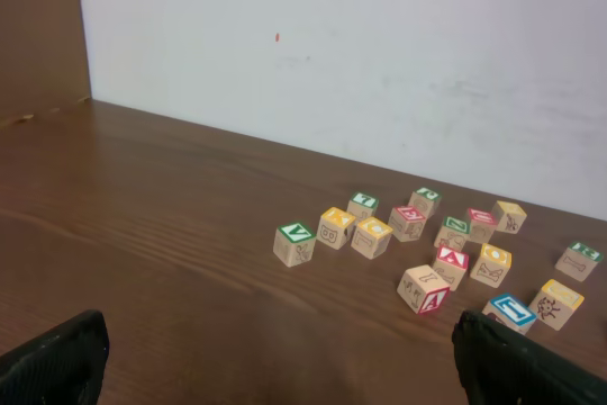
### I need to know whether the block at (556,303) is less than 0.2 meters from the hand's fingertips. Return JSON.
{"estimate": false}

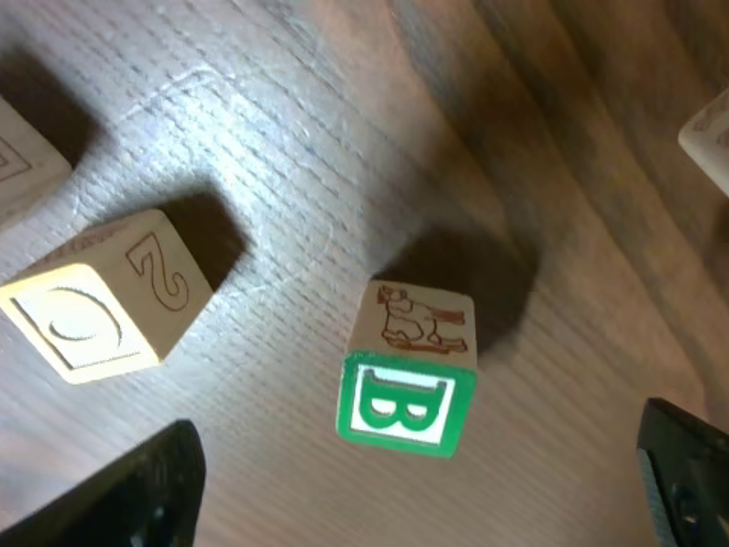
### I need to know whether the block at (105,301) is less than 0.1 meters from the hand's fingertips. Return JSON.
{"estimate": true}

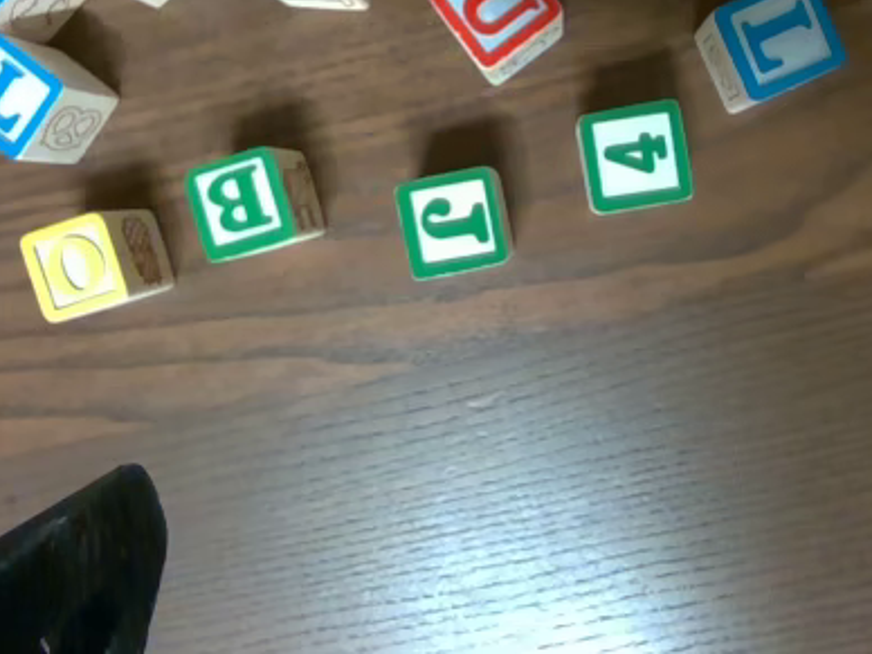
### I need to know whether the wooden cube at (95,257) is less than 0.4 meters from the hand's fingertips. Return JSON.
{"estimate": true}

